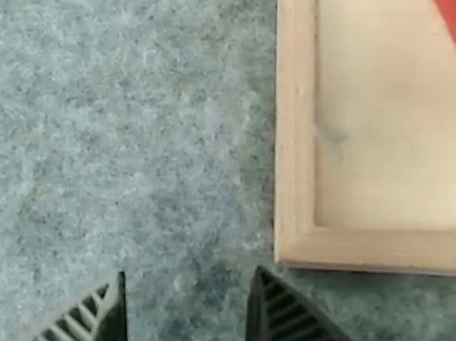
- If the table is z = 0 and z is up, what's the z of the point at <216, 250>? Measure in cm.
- 0.0 centimeters
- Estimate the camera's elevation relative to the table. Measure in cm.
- 15.1 centimeters
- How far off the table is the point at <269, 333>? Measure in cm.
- 4.4 centimeters
